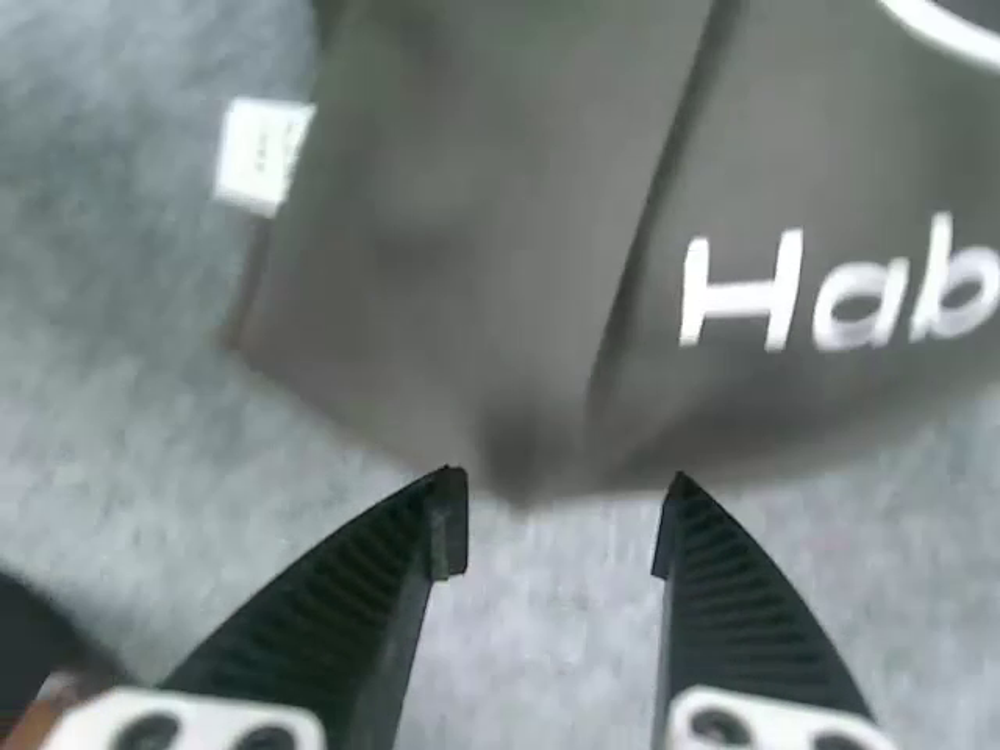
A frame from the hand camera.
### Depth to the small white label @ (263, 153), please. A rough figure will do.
14 centimetres.

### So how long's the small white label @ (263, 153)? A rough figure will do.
2 centimetres.

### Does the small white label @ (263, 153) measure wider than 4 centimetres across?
No.

